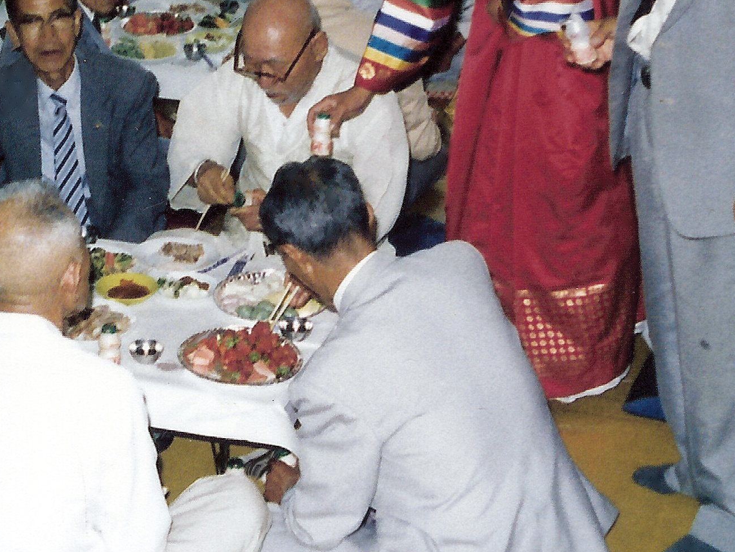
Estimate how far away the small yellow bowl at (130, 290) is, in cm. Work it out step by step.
Opposite edges: (95, 283), (158, 287)
Actual size ≈ 15.8 cm
Apparent size = √((158 - 95)² + (287 - 283)²) = 63 px
Focal length ≈ 1380 px
Depth = focal length · actual size / apparent size = 1380 · 15.8 / 63 = 346.1 cm
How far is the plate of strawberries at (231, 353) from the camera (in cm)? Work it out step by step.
Opposite edges: (184, 366), (295, 346)
Actual size ≈ 24.7 cm
Apparent size = √((295 - 184)² + (366 - 346)²) = 113 px
Depth = focal length · actual size / apparent size = 1380 · 24.7 / 113 = 301.6 cm
